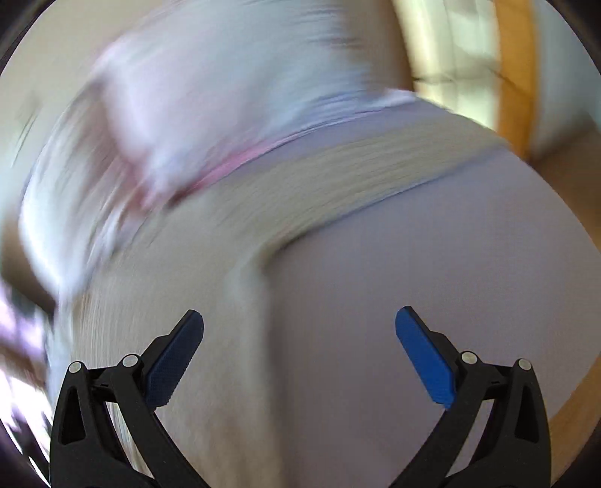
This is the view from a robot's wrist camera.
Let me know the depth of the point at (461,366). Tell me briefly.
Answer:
The point at (461,366) lies at roughly 5.8cm from the camera.
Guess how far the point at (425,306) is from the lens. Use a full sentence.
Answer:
The distance between the camera and the point at (425,306) comes out to 17.5cm.
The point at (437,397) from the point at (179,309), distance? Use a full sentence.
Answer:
distance from the point at (437,397) to the point at (179,309) is roughly 28.2cm
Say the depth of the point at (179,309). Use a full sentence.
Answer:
The range from the camera to the point at (179,309) is 25.6cm.
